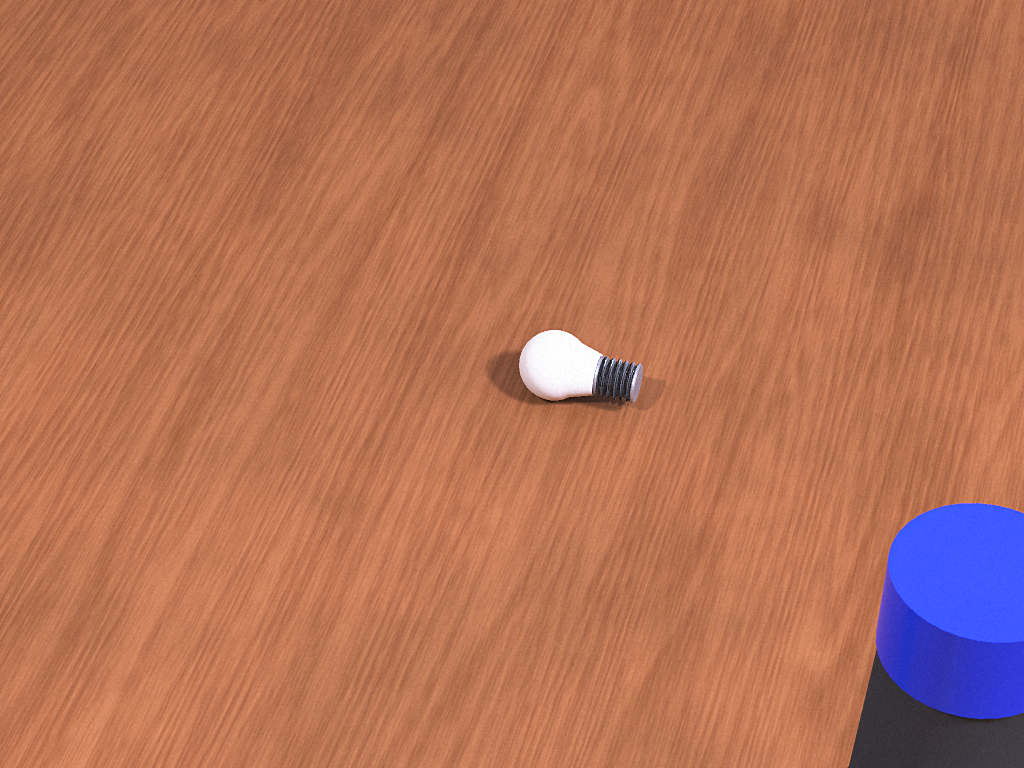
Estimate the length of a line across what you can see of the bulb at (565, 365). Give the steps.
Real span ≈ 3.5 cm
Endpoints: (519, 364), (642, 367)
Apparent span = √((642 - 519)² + (367 - 364)²) = 123 px
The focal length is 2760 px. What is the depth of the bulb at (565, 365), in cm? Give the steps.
Depth = focal length × real span / apparent span = 2760 × 3.5 / 123 = 78.5 cm
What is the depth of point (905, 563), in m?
0.424
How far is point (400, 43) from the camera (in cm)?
93.0
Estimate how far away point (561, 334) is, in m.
0.789
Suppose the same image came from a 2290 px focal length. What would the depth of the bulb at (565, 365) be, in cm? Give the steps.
Depth = focal length × real span / apparent span = 2290 × 3.5 / 123 = 65.2 cm
